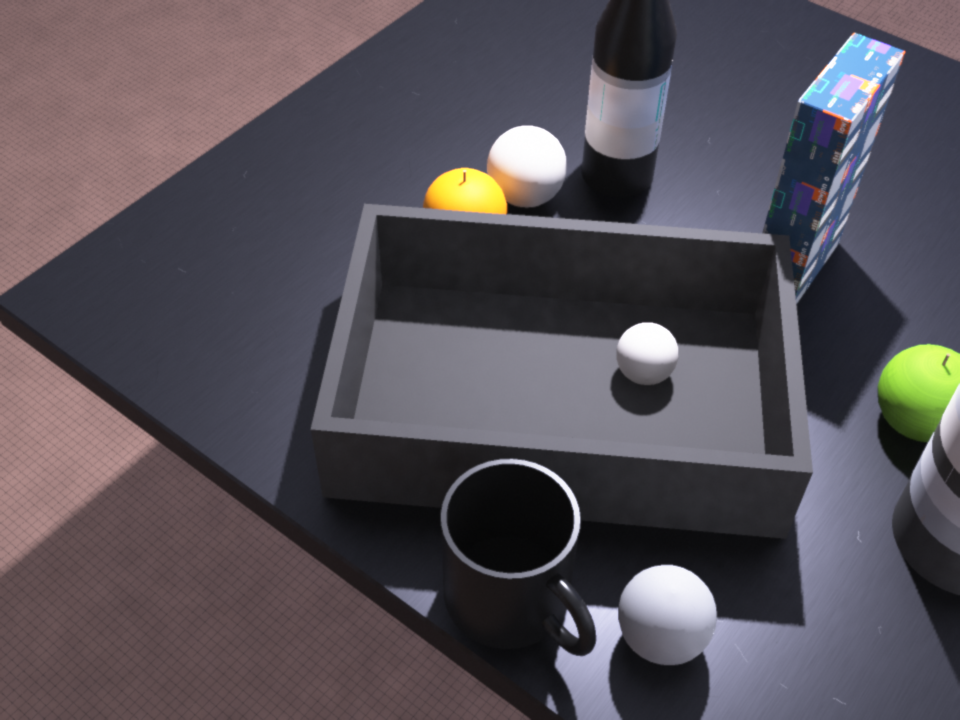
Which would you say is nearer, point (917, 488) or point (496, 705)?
point (917, 488)

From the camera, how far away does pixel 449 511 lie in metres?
0.67

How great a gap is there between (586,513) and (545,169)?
11.30 inches

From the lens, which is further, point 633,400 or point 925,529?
point 633,400

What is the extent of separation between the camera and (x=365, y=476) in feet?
2.41

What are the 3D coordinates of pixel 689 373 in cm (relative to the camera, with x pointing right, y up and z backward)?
(14.9, -1.0, -82.5)

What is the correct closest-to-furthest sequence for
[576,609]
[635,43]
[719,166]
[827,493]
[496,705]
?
[576,609]
[827,493]
[635,43]
[719,166]
[496,705]

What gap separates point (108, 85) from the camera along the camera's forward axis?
6.569 ft

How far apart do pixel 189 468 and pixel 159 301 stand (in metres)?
0.67

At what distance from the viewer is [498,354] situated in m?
0.83

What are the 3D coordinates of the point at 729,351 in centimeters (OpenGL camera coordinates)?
(18.0, 0.6, -83.8)

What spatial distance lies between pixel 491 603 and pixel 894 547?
0.893 feet

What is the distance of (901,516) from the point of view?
73.2 centimetres

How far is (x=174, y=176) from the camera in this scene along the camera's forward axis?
95.7 centimetres

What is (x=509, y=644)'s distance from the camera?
688mm

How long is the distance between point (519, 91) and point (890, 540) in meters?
0.51

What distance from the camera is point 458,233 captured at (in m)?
0.83
